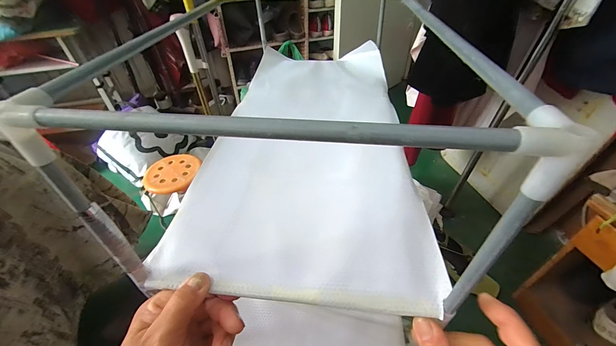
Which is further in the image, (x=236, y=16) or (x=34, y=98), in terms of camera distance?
(x=236, y=16)

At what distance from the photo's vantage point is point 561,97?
3.005ft

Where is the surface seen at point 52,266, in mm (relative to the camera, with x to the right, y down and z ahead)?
(-641, 235, 668)

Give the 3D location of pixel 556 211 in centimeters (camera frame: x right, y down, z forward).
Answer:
(97.3, 15.3, 104.5)

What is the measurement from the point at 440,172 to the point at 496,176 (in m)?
0.358

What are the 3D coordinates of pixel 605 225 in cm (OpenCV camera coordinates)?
(65.7, 11.6, 58.8)

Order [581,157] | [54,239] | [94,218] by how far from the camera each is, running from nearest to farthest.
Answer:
[94,218] → [54,239] → [581,157]

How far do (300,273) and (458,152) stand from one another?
57.28 inches

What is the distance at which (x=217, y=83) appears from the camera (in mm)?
1769

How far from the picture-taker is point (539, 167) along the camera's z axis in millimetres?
1028

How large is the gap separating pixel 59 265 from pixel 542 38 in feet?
4.593

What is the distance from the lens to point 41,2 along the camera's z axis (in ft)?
3.785

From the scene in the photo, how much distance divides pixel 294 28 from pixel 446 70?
114.0 centimetres

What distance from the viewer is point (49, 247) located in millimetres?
668

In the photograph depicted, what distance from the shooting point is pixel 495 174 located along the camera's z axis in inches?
46.75

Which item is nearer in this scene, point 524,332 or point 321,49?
point 524,332

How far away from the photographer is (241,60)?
163.1cm

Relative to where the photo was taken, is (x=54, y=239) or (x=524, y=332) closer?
(x=524, y=332)

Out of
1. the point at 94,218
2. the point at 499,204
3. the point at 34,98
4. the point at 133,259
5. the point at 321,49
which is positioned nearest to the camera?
the point at 34,98

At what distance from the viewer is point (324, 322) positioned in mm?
363

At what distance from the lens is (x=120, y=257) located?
21.9cm

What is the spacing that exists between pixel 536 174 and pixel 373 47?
2.992 feet

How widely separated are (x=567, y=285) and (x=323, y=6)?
5.626ft
